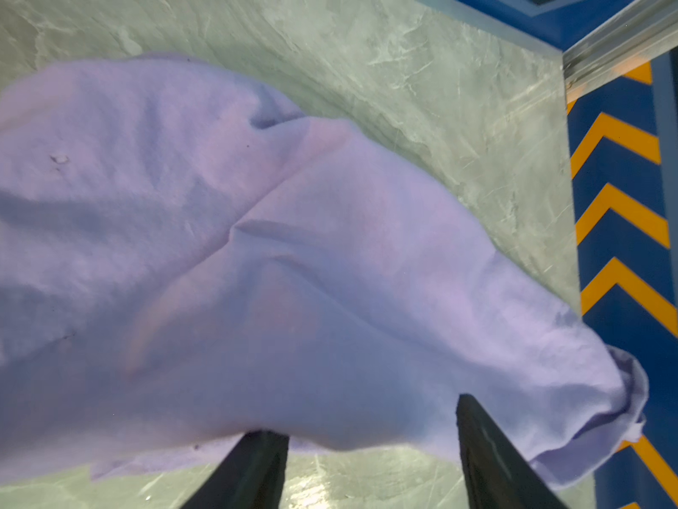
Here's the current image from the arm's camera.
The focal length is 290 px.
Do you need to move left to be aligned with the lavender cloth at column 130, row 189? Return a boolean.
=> True
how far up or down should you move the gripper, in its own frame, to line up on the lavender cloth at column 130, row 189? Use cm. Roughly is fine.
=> You'd move 5 cm up.
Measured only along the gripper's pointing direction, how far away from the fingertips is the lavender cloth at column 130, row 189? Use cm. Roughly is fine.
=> Still 6 cm.
